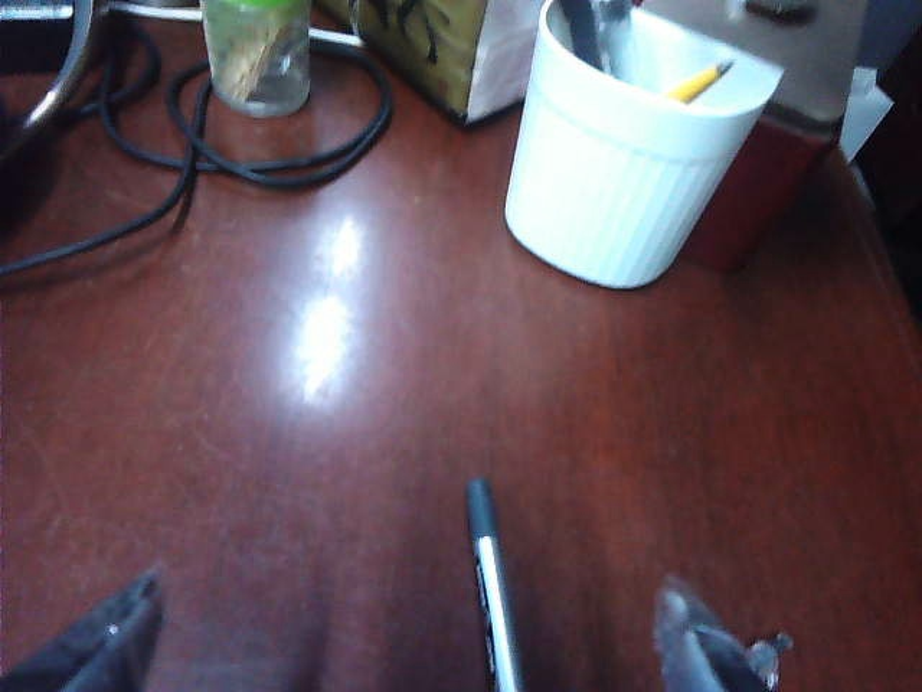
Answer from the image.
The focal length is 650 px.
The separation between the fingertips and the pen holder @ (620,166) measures 19.3 cm.
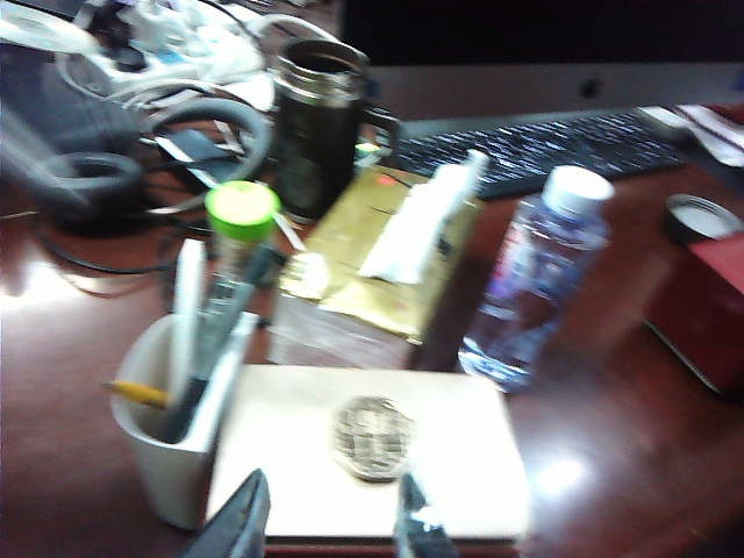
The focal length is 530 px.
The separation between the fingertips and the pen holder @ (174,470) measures 19.4 cm.
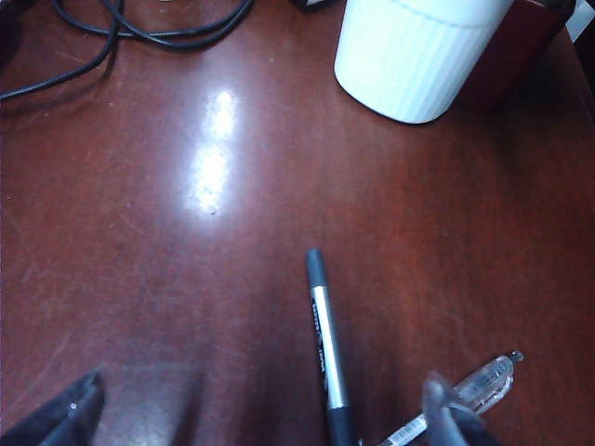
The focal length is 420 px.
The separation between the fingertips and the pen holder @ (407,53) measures 20.4 cm.
